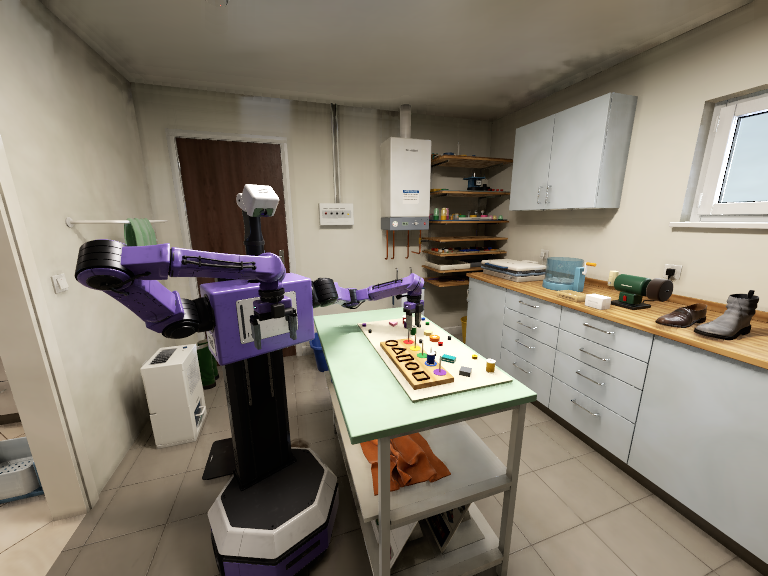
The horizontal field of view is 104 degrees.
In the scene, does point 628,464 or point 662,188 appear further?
point 662,188

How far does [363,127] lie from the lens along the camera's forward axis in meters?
2.783

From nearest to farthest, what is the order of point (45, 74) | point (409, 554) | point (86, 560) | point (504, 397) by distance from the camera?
point (504, 397), point (409, 554), point (86, 560), point (45, 74)

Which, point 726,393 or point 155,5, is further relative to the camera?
point 155,5

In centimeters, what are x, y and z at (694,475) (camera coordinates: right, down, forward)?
(134.4, 81.2, 129.7)

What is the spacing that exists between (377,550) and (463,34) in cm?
250.8

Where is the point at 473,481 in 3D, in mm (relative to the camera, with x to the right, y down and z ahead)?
(314, 678, 1050)

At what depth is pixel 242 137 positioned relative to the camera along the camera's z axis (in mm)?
2490

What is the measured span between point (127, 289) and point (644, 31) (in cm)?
263.9

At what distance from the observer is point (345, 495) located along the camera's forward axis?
151.1 cm

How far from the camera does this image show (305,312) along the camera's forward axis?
3.639 ft

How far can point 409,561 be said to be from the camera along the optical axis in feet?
3.636

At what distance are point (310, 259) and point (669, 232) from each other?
265.3 cm

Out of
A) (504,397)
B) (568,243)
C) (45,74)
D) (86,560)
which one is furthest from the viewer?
(568,243)

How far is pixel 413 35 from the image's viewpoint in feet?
5.466

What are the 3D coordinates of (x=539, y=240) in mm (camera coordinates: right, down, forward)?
(1404, -429, 2704)

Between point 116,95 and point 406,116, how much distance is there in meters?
2.122

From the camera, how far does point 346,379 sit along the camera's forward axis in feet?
3.513

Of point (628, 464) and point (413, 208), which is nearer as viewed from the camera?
point (628, 464)

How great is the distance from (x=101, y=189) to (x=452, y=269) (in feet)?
8.712

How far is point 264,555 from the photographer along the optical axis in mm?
1067

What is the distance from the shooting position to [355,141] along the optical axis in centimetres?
278.7

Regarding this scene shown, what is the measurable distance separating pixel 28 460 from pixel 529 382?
3.110 m
